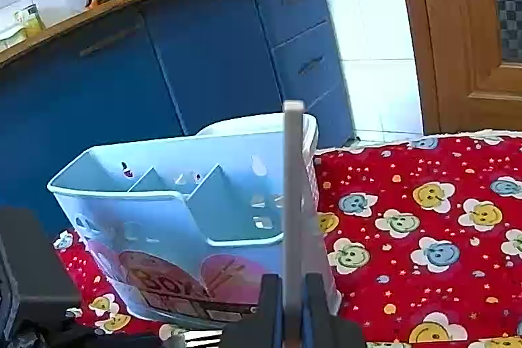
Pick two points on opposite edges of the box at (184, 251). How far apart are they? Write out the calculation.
True span: about 14.3 cm
Opposite edges: (162, 138), (200, 328)
Span in the image = sqrt((200 - 162)^2 + (328 - 138)^2) = 194 px
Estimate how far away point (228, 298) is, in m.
0.259
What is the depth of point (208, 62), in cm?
97.5
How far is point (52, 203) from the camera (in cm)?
69.0
